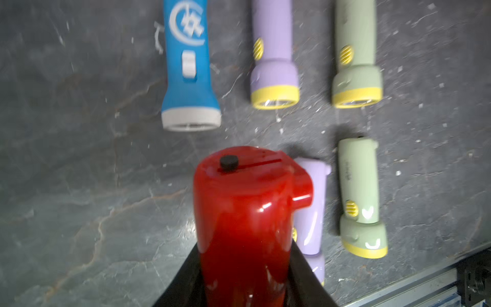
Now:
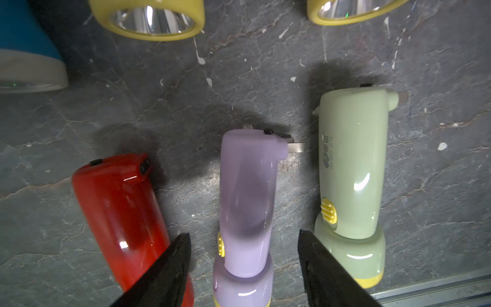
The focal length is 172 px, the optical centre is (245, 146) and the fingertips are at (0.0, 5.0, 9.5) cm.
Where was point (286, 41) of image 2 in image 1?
[319, 113]
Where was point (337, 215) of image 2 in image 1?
[358, 208]
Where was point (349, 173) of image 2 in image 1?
[361, 182]
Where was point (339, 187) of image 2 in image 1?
[356, 191]
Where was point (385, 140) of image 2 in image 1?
[375, 164]
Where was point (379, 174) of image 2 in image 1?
[375, 183]
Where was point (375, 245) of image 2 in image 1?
[380, 226]
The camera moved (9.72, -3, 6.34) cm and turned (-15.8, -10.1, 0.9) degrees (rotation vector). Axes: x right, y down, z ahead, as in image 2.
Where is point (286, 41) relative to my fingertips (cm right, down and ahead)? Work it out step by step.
Same point in image 1: (319, 113)
Lens distortion: small
Corrected for the turn = (319, 113) rotated by (15.8, 10.1, -0.9) degrees = (368, 51)
Disparity in x = 368 - 286 = 82 px
Pixels from centre = 368 - 245 = 123 px
Depth = (focal length · move right - pixels from centre · move ahead) / disparity = (172 · 9.72 - 123 · 6.34) / 82 = (1671.84 - 779.82) / 82 = 892.02 / 82 = 10.9 cm
Right of the camera ≈ 2.6 cm
Down from the camera ≈ -6.2 cm
Offset = (right, down, depth) - fingertips = (2.6, -6.2, 10.9) - (0.0, 5.0, 9.5) = (2.6, -11.2, 1.4) cm
Between the fingers? no
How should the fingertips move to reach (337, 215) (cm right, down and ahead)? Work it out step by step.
Same point in image 1: (358, 208)
Lens distortion: small
Corrected for the turn = (358, 208) rotated by (15.8, 10.1, -0.9) degrees = (399, 161)
Disparity in x = 399 - 337 = 62 px
Pixels from centre = 399 - 245 = 154 px
Depth = (focal length · move right - pixels from centre · move ahead) / disparity = (172 · 9.72 - 154 · 6.34) / 62 = (1671.84 - 976.36) / 62 = 695.48 / 62 = 11.2 cm
Right of the camera ≈ 6.1 cm
Down from the camera ≈ 4.2 cm
Offset = (right, down, depth) - fingertips = (6.1, 4.2, 11.2) - (0.0, 5.0, 9.5) = (6.1, -0.8, 1.7) cm
Between the fingers? no
